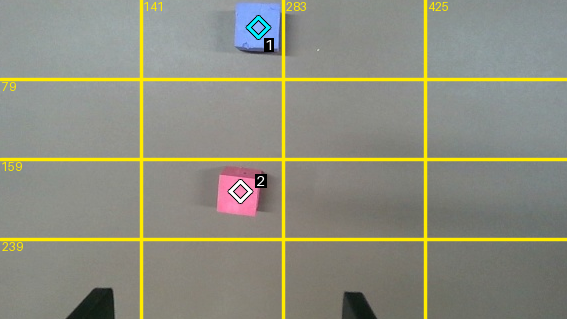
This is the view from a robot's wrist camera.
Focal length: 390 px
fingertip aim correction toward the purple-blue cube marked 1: right: 17 mm, up: 221 mm
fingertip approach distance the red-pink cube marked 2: 415 mm
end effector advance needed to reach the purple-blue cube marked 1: 387 mm
